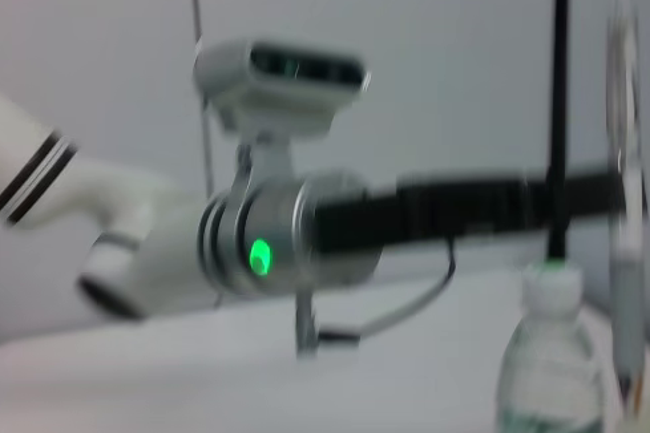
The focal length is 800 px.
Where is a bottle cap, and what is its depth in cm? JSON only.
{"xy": [554, 282], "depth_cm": 42.8}
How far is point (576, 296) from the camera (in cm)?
43.1
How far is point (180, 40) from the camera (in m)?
0.803
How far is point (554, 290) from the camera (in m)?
0.427
